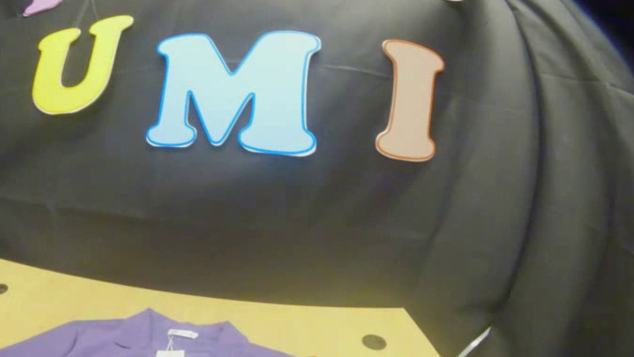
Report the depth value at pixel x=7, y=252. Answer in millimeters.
Roughly 478 mm from the viewpoint.
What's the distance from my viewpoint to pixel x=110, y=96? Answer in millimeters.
529 mm or so.
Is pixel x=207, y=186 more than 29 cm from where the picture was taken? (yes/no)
yes
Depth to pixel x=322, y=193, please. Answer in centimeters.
61.7 cm.
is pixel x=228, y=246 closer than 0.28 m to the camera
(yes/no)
no
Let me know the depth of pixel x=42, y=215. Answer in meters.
It's roughly 0.502 m from the lens.
